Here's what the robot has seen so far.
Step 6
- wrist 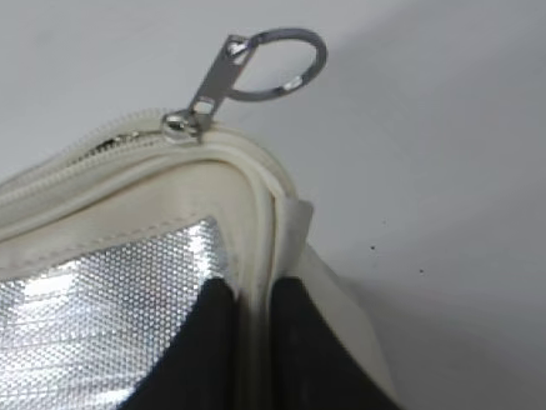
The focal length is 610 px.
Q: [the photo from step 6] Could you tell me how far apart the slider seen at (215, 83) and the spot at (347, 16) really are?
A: 6.7 centimetres
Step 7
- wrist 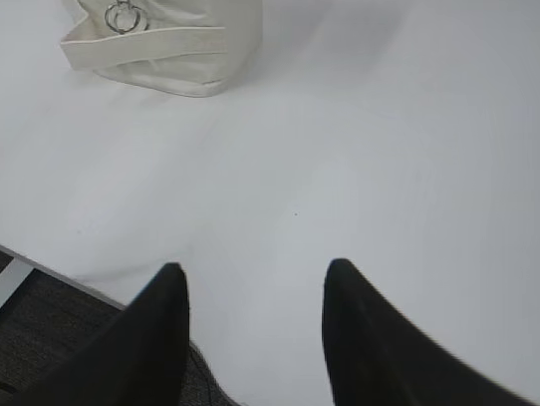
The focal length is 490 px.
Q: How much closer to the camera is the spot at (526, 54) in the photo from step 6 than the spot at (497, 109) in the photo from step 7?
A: 20.7 centimetres
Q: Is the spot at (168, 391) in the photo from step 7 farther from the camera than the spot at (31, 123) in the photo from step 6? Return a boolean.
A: false
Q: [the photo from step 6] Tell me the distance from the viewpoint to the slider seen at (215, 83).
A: 28.8 centimetres
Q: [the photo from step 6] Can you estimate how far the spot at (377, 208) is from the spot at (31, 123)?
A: 18.9 centimetres
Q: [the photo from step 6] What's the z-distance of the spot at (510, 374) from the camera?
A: 20.1 centimetres
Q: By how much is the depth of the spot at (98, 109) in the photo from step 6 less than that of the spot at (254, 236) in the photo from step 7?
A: 7.6 centimetres
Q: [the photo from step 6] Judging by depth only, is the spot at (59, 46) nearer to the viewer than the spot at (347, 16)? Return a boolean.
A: false
